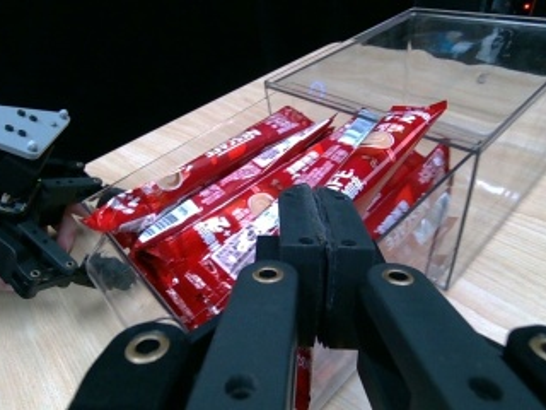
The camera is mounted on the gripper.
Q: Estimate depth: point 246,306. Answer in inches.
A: 2.5 in
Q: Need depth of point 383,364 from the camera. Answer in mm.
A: 70 mm
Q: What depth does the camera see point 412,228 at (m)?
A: 0.174 m
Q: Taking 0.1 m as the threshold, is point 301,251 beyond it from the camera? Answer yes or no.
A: no
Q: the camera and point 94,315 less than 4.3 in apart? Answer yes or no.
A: no
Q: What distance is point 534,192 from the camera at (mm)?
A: 296 mm
